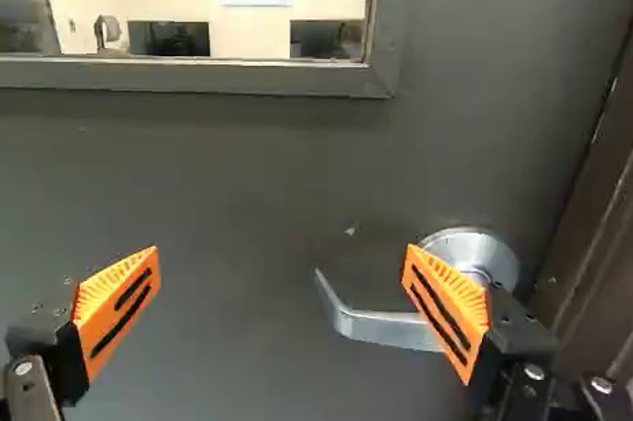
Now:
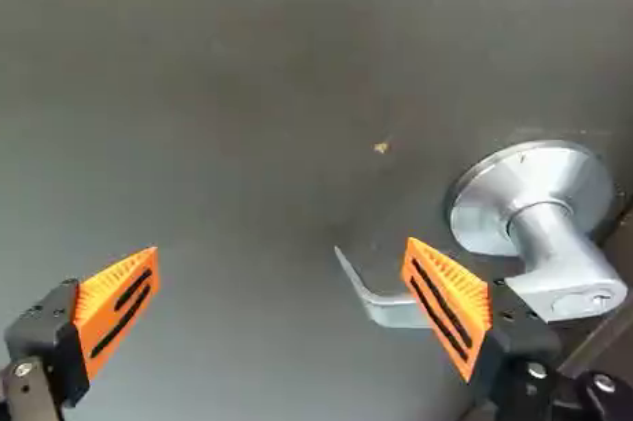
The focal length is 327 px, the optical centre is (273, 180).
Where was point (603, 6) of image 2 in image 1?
[480, 146]
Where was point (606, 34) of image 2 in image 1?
[487, 162]
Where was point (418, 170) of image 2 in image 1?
[378, 251]
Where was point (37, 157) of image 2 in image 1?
[93, 245]
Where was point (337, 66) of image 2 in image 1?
[313, 183]
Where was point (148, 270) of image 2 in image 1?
on the gripper
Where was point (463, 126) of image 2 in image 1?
[405, 220]
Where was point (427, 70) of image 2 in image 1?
[374, 185]
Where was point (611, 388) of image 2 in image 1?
on the gripper
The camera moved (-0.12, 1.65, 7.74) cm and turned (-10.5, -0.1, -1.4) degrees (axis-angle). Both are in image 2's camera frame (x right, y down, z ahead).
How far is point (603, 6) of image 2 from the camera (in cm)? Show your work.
In image 1: (480, 146)
Lens distortion: too large to triangulate
Depth ≈ 13.9 cm
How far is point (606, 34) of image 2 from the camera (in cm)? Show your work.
In image 1: (487, 162)
Lens distortion: too large to triangulate
Depth ≈ 14.5 cm
